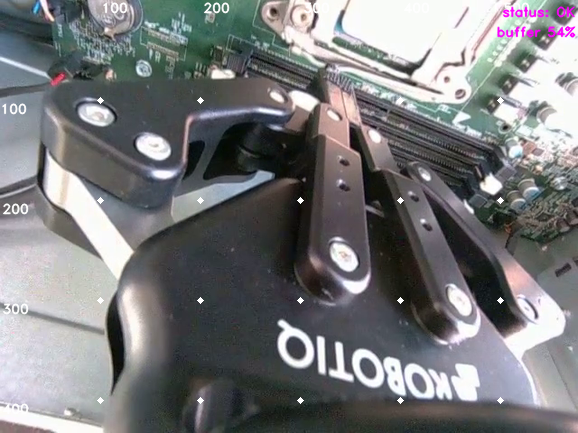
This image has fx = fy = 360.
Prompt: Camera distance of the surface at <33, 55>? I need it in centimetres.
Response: About 18.0 cm.

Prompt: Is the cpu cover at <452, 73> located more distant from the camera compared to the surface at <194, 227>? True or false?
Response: True.

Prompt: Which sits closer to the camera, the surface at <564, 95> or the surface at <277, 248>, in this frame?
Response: Going with the surface at <277, 248>.

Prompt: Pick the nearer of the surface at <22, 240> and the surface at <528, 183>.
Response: It looks like the surface at <22, 240> is nearer.

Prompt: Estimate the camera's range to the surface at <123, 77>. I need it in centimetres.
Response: About 18.1 cm.

